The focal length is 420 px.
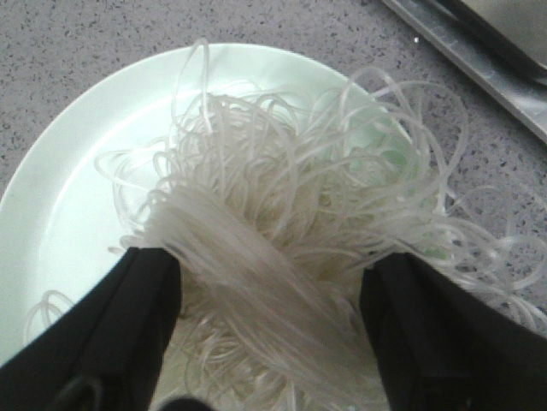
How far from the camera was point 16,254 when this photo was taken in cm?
17.8

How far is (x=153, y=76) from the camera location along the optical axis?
0.620ft

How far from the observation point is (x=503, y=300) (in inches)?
6.15

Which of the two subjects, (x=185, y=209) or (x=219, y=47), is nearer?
(x=185, y=209)

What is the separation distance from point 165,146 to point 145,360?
120mm

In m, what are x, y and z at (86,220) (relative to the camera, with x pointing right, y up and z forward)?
(-0.084, -0.015, 0.188)

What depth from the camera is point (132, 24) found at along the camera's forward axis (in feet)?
0.717

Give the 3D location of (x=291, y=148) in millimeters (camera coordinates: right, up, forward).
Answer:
(6, 14, 151)

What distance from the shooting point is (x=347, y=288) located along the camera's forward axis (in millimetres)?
124

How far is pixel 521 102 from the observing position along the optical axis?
0.506 feet

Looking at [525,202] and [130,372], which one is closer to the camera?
[130,372]

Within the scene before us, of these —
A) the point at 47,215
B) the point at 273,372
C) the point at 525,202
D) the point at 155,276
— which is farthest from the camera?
the point at 47,215

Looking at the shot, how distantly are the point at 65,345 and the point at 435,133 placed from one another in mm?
156

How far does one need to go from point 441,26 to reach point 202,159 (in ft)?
0.353

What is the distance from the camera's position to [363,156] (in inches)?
6.31

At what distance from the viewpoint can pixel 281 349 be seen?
117 mm

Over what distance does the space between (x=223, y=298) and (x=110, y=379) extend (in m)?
0.051

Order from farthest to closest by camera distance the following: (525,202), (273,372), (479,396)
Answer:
(525,202), (273,372), (479,396)

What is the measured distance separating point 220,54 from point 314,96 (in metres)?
0.045

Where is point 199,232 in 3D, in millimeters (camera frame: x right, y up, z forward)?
(-22, -14, 123)

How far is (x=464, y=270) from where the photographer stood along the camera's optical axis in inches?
6.24

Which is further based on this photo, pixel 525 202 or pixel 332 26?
pixel 332 26

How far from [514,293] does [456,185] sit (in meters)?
0.045
